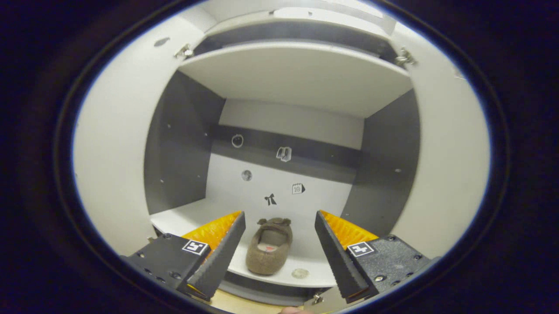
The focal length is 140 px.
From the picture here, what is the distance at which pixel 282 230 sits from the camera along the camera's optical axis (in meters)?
0.272

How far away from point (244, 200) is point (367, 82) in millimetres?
512

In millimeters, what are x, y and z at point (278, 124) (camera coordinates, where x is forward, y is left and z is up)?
(442, 6, 133)

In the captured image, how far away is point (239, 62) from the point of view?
0.675 ft

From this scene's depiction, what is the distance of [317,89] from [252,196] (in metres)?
0.411

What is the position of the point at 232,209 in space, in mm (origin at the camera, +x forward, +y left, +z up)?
(466, 176, -203)

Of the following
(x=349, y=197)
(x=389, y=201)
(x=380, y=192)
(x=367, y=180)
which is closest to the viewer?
(x=389, y=201)

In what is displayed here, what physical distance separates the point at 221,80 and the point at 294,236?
558mm

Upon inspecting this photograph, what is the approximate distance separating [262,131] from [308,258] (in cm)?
44.5

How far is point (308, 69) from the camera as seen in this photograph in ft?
0.667

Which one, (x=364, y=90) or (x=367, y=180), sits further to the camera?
(x=367, y=180)

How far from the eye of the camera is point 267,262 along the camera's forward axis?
0.167 metres

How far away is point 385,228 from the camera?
154 millimetres

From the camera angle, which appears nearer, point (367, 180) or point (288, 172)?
point (367, 180)

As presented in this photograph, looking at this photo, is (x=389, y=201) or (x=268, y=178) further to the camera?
(x=268, y=178)

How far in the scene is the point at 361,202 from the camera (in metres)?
0.287

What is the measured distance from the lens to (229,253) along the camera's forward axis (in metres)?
0.084

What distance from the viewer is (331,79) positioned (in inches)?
8.62

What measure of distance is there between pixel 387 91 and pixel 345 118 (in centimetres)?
21.5

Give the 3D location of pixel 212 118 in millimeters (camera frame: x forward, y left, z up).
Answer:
(435, 245, 170)

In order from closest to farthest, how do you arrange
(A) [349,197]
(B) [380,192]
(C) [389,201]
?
(C) [389,201], (B) [380,192], (A) [349,197]

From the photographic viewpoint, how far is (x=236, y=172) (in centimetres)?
46.4

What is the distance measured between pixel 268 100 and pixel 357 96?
27.7 cm
